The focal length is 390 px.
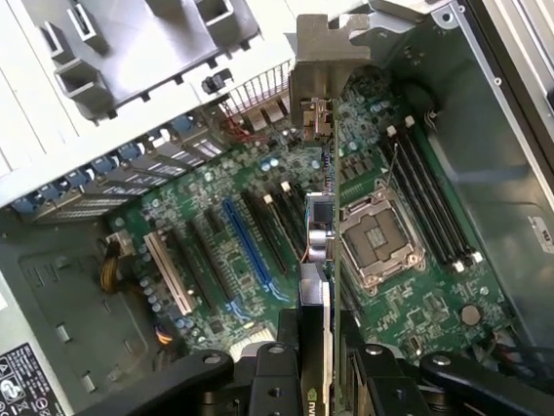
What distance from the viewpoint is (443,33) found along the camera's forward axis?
0.26m

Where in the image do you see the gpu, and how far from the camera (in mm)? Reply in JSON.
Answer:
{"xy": [326, 209], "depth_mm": 163}

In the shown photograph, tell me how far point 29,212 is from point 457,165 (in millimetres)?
357

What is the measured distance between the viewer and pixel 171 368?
0.10 meters

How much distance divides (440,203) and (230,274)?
0.723 feet

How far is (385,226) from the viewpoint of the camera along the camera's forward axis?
1.246 ft

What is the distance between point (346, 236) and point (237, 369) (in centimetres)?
27.8

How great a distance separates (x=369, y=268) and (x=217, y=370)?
0.30 m

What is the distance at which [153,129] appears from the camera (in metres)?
0.24

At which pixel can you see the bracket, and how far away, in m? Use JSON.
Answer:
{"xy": [322, 62], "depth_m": 0.127}

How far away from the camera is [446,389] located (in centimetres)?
10.2

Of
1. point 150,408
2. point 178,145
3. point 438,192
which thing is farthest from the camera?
point 438,192

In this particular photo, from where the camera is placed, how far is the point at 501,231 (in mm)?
329

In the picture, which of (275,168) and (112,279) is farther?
(275,168)

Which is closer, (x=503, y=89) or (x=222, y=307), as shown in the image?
(x=503, y=89)

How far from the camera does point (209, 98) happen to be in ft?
0.77

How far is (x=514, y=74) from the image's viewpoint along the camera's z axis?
8.95 inches

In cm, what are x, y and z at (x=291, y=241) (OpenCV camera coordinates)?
(1.4, 3.3, 38.2)

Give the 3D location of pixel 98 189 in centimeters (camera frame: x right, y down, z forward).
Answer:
(-13.3, -1.4, 29.2)
